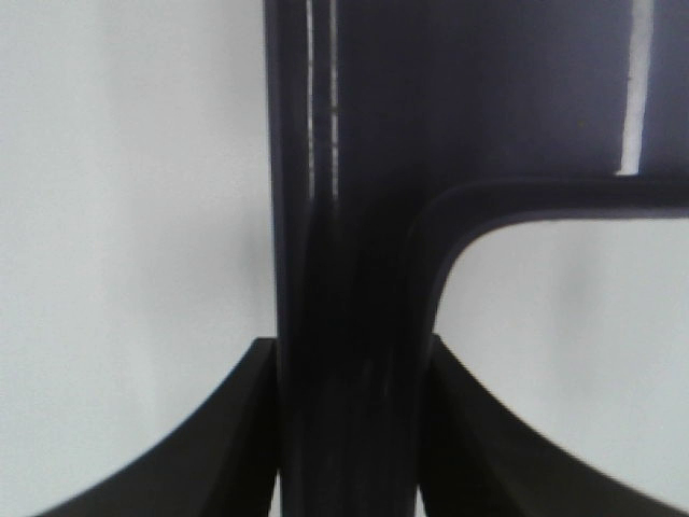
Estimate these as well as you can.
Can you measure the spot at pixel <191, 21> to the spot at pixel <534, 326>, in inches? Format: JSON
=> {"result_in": 6.3}
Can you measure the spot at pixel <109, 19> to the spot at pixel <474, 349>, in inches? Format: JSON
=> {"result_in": 6.6}
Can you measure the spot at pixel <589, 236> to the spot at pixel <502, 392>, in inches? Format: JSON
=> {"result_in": 2.6}
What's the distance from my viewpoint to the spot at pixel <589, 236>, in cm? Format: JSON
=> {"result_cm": 19.5}
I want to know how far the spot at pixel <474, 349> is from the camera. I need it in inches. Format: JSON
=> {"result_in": 7.9}
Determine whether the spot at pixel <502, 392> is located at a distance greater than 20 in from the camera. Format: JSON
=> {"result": false}
